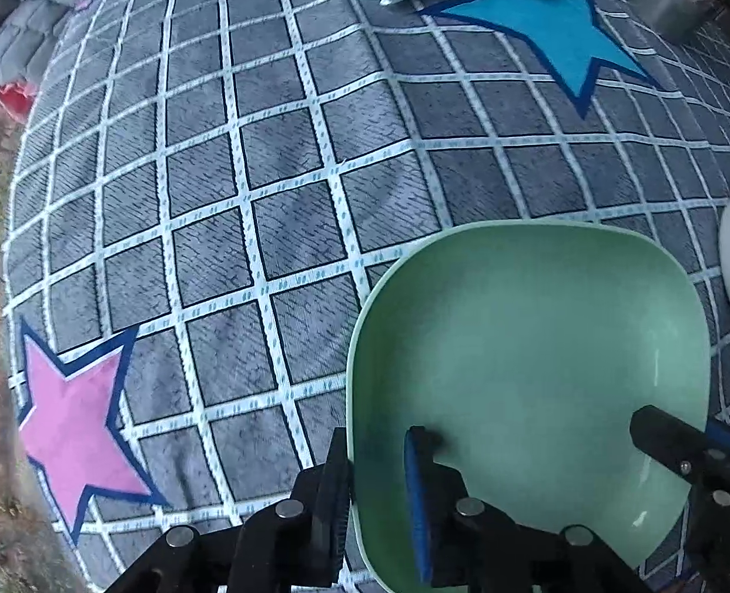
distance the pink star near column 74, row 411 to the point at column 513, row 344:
20.5 cm
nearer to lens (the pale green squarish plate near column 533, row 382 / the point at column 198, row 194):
The pale green squarish plate near column 533, row 382
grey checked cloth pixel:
column 268, row 194
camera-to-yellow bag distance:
Not in the image
